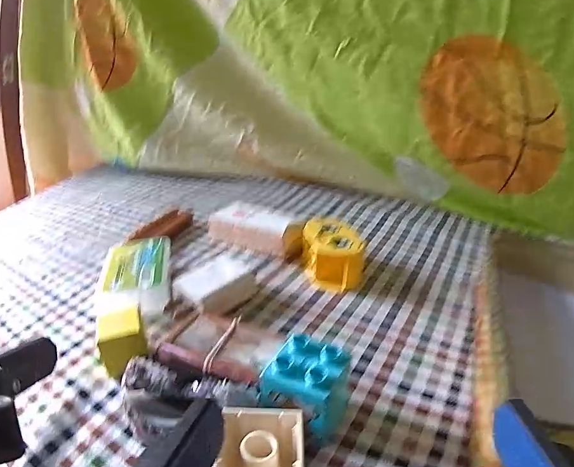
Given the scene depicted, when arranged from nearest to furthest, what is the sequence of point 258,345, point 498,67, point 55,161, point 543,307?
point 258,345 → point 543,307 → point 498,67 → point 55,161

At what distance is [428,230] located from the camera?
0.382m

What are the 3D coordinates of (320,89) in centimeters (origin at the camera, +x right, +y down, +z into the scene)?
(3.2, -15.9, 41.0)

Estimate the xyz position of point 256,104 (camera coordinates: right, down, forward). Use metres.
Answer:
(-0.041, -0.158, 0.461)

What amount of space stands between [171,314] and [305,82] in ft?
0.946

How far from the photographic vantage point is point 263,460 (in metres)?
0.121

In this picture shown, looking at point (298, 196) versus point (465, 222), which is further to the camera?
point (298, 196)

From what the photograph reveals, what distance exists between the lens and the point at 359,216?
0.407m

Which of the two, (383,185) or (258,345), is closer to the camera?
(258,345)

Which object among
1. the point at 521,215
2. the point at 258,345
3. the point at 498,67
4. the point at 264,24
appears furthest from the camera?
the point at 264,24

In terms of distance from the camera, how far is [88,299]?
0.902ft

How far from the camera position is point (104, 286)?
244 millimetres

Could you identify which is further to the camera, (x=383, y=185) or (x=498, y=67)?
(x=383, y=185)

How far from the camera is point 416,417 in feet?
0.585

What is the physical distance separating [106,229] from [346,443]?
331 mm

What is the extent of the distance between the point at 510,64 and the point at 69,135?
2.213ft

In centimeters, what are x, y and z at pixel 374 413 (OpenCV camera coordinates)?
(4.4, 9.3, 18.2)

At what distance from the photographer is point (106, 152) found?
57.3cm

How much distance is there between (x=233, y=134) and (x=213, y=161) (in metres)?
0.051

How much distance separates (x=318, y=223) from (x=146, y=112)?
0.336 metres

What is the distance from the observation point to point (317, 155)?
464 millimetres

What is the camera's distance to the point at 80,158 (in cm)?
62.9

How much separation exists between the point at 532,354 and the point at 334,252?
0.512ft
